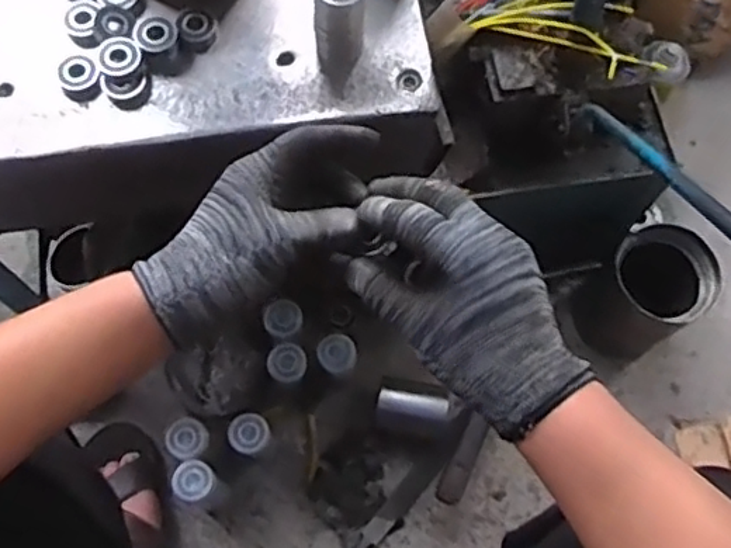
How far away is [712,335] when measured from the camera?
105.9cm

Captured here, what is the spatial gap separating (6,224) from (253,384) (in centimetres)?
35.8

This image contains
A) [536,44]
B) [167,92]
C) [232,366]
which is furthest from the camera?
[232,366]

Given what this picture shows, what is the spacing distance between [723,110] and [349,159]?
0.90 metres

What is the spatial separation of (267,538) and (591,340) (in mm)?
473

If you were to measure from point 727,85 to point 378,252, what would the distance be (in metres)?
0.94

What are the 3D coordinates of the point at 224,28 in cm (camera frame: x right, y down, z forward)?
(-11.7, -20.2, 64.6)

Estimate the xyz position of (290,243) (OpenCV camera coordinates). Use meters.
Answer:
(-0.043, -0.017, 0.450)

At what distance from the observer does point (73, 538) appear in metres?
0.57

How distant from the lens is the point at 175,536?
900mm

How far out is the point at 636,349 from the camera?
39.57 inches

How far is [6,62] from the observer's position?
633mm

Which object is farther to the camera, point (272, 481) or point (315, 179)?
point (272, 481)

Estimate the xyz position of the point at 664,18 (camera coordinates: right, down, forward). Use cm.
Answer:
(42.1, -36.0, 110.3)

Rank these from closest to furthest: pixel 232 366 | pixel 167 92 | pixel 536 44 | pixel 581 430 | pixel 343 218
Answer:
1. pixel 581 430
2. pixel 343 218
3. pixel 167 92
4. pixel 536 44
5. pixel 232 366

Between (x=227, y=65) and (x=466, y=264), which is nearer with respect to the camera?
(x=466, y=264)

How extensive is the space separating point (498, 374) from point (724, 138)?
92.7 centimetres

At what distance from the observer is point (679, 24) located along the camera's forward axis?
110.1 cm

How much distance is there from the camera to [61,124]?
61.9 cm

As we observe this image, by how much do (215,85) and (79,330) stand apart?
0.27 metres

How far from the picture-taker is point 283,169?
47.8 centimetres

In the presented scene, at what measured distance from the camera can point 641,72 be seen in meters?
0.76

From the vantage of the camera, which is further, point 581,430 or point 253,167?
point 253,167
